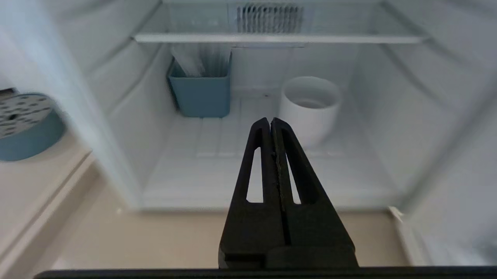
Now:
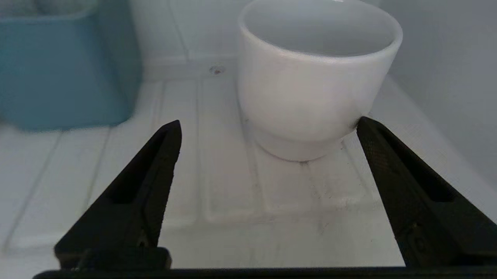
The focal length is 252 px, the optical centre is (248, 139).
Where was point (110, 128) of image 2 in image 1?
[220, 118]
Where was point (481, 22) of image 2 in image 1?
[382, 86]
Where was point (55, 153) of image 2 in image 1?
[199, 127]
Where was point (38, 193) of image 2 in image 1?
[197, 140]
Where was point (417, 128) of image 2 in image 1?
[359, 129]
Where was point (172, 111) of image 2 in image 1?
[246, 113]
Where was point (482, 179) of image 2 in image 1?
[379, 151]
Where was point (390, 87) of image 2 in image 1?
[354, 110]
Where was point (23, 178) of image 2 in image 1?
[190, 135]
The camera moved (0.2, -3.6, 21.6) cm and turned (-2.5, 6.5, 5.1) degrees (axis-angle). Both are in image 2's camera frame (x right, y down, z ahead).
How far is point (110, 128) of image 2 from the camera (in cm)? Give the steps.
In image 1: (220, 118)
Lens distortion: small
Without the rotation = (220, 118) rotated by (2.5, -6.5, -5.1) degrees = (188, 110)
Parallax in x = 188 − 110 = 78 px
Pixels from centre = 188 − 248 = -60 px
Depth = (focal length × move right − pixels from centre × move ahead) ÷ parallax = (252 × 0.2 − (-60) × 21.6) ÷ 78 = (50.4 − (-1296)) ÷ 78 = 1346.4 ÷ 78 = 17.3 cm
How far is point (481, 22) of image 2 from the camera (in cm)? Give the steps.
In image 1: (382, 86)
Lens distortion: small
Without the rotation = (382, 86) rotated by (2.5, -6.5, -5.1) degrees = (343, 67)
Parallax in x = 343 − 481 = -138 px
Pixels from centre = 343 − 248 = 95 px
Depth = (focal length × move right − pixels from centre × move ahead) ÷ parallax = (252 × 0.2 − 95 × 21.6) ÷ (-138) = (50.4 − 2052) ÷ (-138) = -2001.6 ÷ (-138) = 14.5 cm
